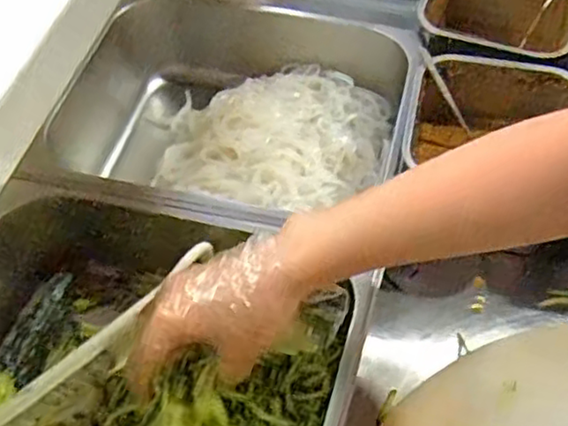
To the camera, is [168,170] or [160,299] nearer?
[160,299]

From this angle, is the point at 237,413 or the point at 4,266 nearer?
the point at 237,413

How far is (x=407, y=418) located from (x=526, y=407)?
9.8 cm

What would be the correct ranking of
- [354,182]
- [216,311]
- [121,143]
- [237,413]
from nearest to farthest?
[216,311]
[237,413]
[354,182]
[121,143]

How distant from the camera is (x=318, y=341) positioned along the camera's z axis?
17.41 inches

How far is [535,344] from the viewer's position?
0.560m

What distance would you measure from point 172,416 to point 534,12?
1.956 ft

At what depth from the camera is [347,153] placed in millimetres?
656

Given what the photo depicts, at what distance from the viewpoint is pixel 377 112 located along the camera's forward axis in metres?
0.722

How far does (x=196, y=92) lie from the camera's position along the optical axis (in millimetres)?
778

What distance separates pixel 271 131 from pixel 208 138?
6.1 cm

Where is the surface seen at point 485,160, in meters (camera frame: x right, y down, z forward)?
(0.119, -0.031, 0.390)

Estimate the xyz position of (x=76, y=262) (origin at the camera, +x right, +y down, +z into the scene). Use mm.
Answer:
(-180, 44, 622)

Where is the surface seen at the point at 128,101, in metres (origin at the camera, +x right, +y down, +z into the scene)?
(-0.171, -0.124, 0.788)

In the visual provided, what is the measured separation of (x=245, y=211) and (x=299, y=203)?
0.257 feet

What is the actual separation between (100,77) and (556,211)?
54.4 centimetres

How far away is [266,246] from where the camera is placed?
1.395ft

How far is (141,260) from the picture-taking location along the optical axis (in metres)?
0.616

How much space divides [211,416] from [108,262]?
0.203 meters

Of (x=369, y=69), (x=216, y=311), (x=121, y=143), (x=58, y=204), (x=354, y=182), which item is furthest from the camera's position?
(x=121, y=143)

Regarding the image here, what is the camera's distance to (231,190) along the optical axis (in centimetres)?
63.9

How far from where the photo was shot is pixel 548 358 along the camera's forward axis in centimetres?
55.6

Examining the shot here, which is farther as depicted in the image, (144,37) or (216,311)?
(144,37)
